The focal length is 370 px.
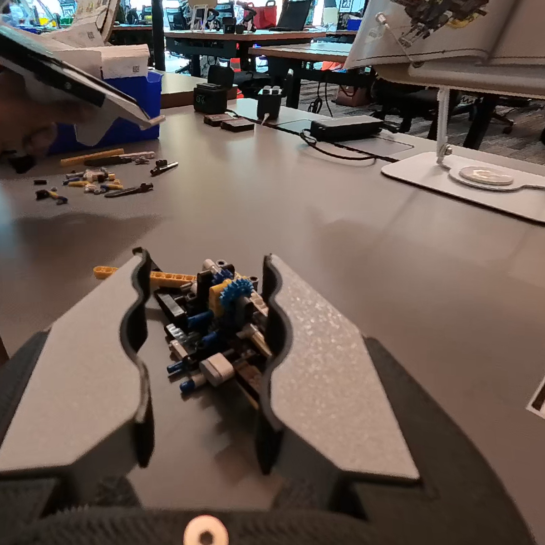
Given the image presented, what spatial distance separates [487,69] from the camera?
1.425 feet

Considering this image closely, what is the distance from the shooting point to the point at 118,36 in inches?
154.35

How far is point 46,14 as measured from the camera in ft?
12.56

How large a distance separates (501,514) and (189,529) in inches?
1.91

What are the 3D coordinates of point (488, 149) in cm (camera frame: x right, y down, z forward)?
(167.8, -98.6, 341.7)

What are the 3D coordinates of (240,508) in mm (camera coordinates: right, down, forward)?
(-17, 110, 165)

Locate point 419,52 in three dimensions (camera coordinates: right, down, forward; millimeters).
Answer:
(154, -244, 459)

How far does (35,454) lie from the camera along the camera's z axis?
56 millimetres

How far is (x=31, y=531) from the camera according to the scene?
0.143 ft

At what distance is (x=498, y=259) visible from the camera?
0.39 metres

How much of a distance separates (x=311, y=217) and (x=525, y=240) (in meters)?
0.21

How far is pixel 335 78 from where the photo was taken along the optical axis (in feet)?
6.98

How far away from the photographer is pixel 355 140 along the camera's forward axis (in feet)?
2.37

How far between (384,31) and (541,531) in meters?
0.51

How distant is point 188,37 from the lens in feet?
8.73

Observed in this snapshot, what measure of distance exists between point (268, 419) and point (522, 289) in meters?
0.34

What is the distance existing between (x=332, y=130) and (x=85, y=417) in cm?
71.8
